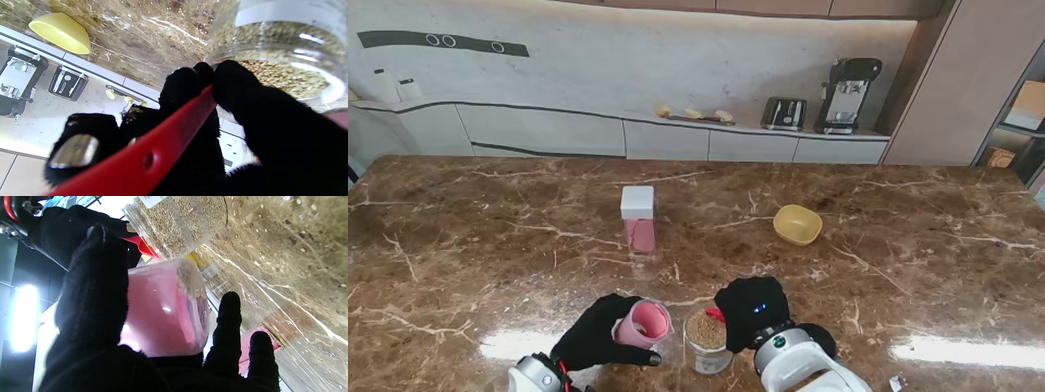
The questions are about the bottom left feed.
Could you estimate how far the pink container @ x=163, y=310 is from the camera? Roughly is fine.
Roughly 82 mm.
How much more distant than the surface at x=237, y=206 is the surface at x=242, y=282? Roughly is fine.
Roughly 104 mm.
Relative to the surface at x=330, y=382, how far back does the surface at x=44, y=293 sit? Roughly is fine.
Roughly 2118 mm.
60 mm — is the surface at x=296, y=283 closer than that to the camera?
No.
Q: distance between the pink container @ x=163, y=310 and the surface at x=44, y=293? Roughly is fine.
Roughly 3024 mm.
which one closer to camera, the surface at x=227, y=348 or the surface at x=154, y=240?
The surface at x=227, y=348.
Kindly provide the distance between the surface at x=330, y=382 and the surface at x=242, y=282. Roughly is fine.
Roughly 169 mm.
